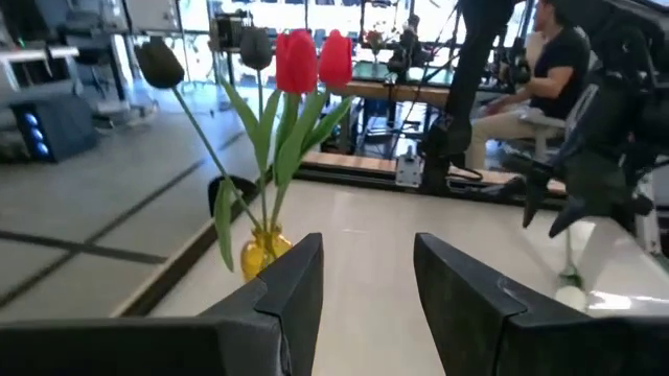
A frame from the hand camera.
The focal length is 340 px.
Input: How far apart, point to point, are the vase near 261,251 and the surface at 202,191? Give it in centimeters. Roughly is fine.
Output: 228 cm
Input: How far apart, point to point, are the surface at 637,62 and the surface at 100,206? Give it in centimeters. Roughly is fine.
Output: 267 cm
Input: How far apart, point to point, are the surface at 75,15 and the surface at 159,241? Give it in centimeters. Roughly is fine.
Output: 280 cm
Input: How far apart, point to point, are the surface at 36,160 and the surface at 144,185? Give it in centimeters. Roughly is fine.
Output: 116 cm
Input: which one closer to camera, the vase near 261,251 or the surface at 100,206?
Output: The vase near 261,251
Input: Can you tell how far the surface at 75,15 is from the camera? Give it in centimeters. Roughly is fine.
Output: 322 cm
